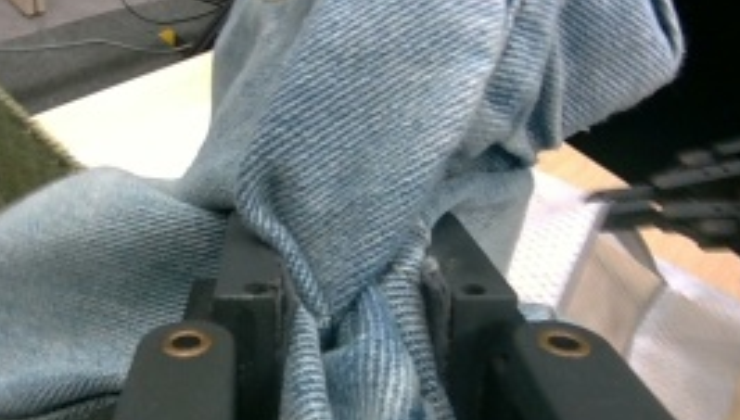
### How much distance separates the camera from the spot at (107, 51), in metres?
It's 1.531 metres away.

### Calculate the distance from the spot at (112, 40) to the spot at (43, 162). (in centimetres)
roughly 137.9 centimetres

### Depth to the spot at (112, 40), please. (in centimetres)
157.1 centimetres or so.

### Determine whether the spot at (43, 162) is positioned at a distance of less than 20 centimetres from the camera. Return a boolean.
False

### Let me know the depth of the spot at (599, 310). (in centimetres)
53.9 centimetres or so.

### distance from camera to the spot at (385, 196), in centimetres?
I'd estimate 9.2 centimetres.

